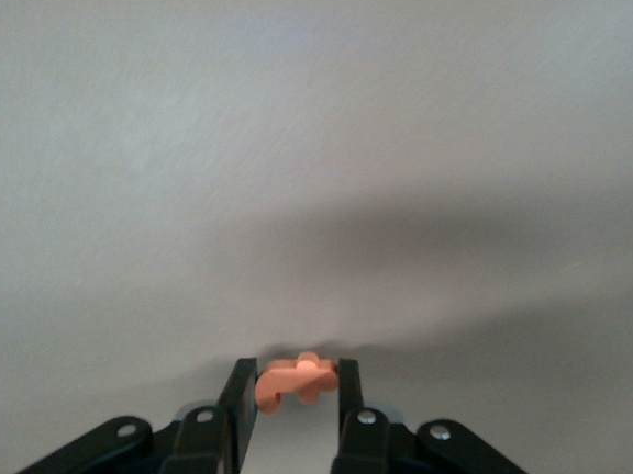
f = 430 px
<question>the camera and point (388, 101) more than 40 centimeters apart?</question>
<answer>No</answer>
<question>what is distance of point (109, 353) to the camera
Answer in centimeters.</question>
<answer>18.5 centimeters</answer>
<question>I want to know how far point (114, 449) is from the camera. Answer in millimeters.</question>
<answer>104 millimeters</answer>
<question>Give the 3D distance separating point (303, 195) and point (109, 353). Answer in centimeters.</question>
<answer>10.8 centimeters</answer>
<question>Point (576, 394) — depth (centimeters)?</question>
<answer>17.7 centimeters</answer>
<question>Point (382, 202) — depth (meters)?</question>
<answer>0.170 meters</answer>
